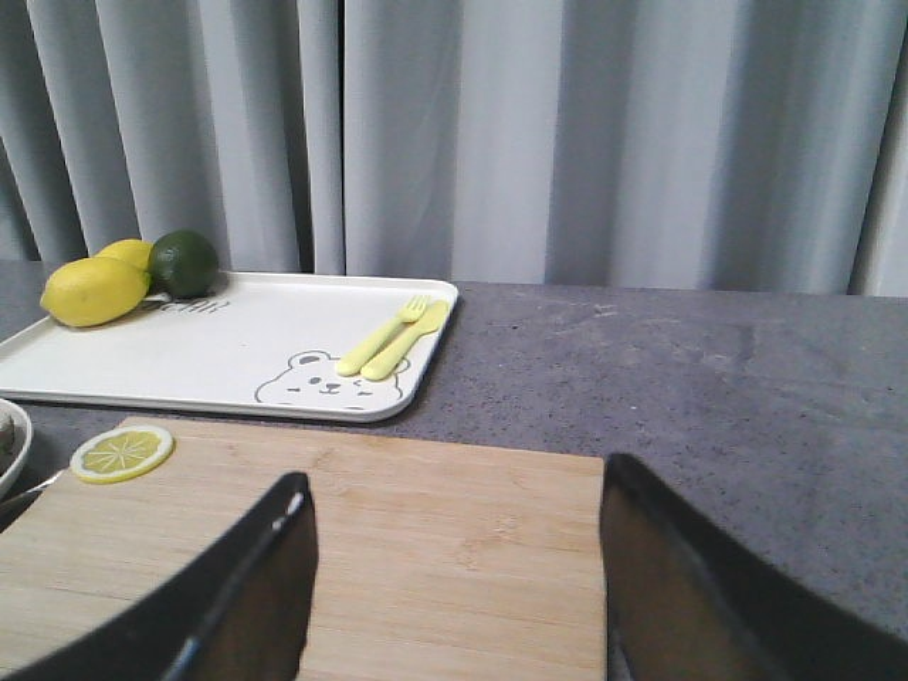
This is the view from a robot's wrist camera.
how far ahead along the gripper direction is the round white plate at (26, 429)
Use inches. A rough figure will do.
In the gripper's forward direction, the gap from the tips to the round white plate at (26, 429) measures 12 inches.
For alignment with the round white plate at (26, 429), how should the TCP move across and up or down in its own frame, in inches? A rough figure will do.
The sideways and vertical offset from the gripper's axis to the round white plate at (26, 429) is 11 inches to the left and 6 inches down.
